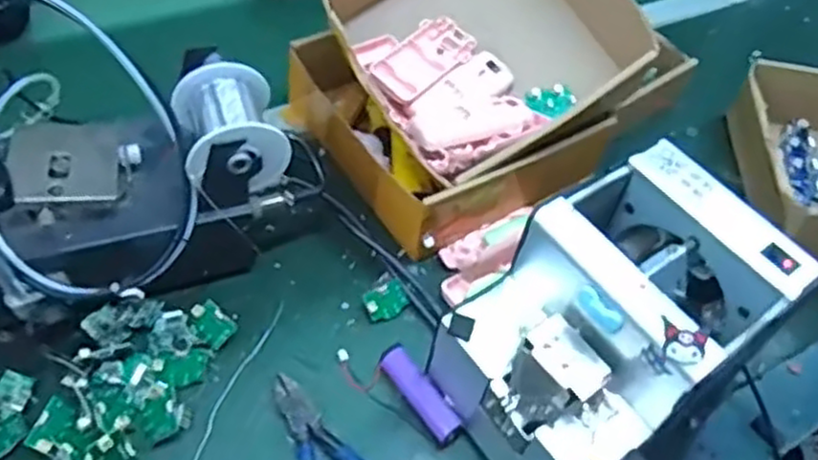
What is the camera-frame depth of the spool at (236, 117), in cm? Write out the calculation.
Edges: (249, 66), (250, 194)
Physical size across the view ≈ 8.6 cm
Size in the image = √((250 - 249)² + (194 - 66)²) = 128 px
Focal length ≈ 720 px
Depth = focal length · physical size / size in the image = 720 · 8.6 / 128 = 48.4 cm
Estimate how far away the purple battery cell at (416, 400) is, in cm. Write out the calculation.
Edges: (386, 350), (454, 438)
Physical size across the view ≈ 7.3 cm
Size in the image = √((454 - 386)² + (438 - 350)²) = 111 px
Depth = focal length · physical size / size in the image = 720 · 7.3 / 111 = 47.4 cm
